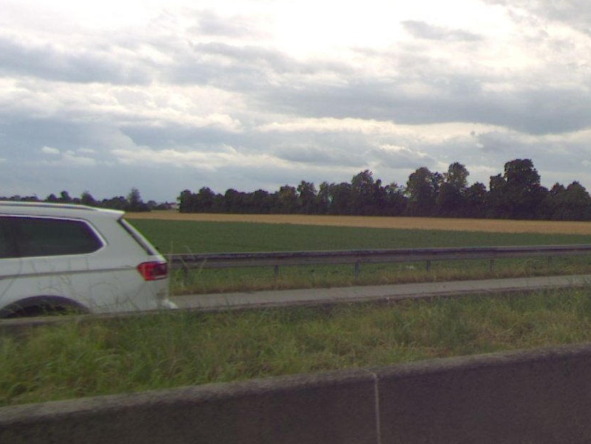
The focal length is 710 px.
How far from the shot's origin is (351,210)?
271 inches

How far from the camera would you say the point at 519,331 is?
3.62 m

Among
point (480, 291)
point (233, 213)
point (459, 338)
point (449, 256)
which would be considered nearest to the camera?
point (459, 338)

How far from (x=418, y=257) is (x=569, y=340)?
153 inches

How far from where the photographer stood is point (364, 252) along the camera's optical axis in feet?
22.4

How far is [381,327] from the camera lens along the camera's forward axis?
3761mm

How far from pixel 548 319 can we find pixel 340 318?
120 centimetres

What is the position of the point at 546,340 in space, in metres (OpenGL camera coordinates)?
(1.22, -0.57, -3.34)

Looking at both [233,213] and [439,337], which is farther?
[233,213]

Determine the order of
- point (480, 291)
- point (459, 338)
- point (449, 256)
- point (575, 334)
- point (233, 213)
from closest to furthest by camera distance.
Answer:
point (575, 334)
point (459, 338)
point (480, 291)
point (233, 213)
point (449, 256)

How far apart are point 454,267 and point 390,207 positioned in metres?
0.90

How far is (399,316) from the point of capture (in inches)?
156

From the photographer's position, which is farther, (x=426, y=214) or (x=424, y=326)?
(x=426, y=214)

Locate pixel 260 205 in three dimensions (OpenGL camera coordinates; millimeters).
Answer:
(-296, 141, -6622)

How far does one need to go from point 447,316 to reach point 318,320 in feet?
2.30

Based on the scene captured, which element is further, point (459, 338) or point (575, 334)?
point (459, 338)

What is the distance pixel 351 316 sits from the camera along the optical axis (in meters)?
4.01

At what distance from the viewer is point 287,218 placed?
21.7 feet

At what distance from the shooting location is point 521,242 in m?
18.5

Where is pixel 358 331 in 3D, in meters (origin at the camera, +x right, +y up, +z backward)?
(0.33, -0.55, -3.71)

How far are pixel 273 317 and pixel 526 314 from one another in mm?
1429

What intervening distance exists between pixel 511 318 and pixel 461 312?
0.33 m

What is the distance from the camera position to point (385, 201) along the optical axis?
23.5ft
